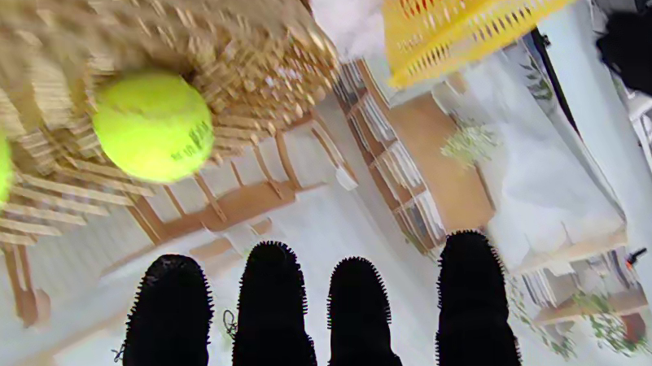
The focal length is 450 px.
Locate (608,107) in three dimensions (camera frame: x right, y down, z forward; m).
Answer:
(1.290, -0.346, 1.929)

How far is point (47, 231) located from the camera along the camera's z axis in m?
0.32

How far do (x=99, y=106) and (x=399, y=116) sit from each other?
81.9cm

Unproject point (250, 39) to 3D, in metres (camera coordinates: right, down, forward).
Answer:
(-0.026, -0.050, 0.164)

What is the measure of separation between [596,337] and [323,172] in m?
0.84

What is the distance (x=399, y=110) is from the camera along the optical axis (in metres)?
1.03

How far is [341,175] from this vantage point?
89.6 cm

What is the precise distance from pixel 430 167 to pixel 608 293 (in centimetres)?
64.0

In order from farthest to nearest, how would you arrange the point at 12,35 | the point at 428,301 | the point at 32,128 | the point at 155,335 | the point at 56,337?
the point at 428,301, the point at 56,337, the point at 32,128, the point at 12,35, the point at 155,335

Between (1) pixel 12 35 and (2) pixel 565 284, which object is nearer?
(1) pixel 12 35

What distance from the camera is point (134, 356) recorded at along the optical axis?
0.10 meters

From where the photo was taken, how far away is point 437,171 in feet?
3.31

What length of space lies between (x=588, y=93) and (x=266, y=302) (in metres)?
2.15

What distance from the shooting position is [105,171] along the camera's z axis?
32.6 cm

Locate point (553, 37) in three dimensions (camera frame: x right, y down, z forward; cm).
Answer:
(94.3, -60.5, 179.9)

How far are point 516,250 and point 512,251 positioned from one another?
13mm

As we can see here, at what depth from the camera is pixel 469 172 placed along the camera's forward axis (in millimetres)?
1044

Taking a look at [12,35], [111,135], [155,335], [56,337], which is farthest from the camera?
[56,337]

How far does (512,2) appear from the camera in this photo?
0.40 meters

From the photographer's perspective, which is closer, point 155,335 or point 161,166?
point 155,335

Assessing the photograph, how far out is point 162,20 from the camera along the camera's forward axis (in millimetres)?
146

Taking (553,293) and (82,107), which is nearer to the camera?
(82,107)

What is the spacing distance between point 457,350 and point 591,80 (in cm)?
220.2
